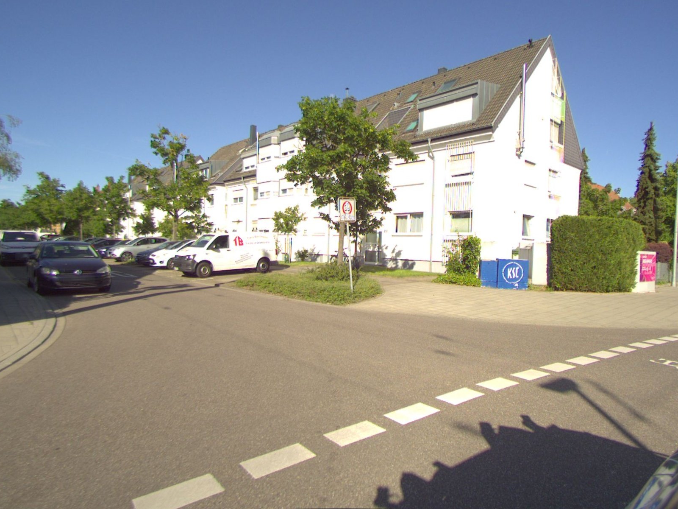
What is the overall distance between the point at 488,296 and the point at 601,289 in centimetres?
554

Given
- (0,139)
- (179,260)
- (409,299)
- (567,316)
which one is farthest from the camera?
(0,139)

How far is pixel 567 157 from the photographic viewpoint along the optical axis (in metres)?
25.0

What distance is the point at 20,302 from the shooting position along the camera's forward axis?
30.7 feet

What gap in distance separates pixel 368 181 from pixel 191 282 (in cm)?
782

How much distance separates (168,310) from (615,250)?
14.9 m

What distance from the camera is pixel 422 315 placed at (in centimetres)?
995

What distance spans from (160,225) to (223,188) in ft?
29.5

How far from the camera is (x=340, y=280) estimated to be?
13406 millimetres

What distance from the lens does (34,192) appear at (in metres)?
68.0

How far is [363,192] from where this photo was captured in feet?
47.4

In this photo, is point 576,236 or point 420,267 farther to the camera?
point 420,267

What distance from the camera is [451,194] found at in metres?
21.5

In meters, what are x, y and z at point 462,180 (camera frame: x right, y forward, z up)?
(6.20, 20.98, 3.54)

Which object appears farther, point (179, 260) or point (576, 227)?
point (179, 260)

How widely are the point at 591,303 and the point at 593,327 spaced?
412 centimetres

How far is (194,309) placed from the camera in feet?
30.4

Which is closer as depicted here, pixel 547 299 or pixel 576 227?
pixel 547 299

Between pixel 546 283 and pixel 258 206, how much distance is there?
76.5 ft

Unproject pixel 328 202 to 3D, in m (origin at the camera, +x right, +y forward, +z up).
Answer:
(-0.39, 15.93, 1.88)

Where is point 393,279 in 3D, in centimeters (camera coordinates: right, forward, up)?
(218, 1668, -96)

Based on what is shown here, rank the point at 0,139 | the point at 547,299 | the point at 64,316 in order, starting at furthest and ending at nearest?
the point at 0,139 > the point at 547,299 > the point at 64,316

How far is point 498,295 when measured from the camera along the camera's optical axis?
13324mm
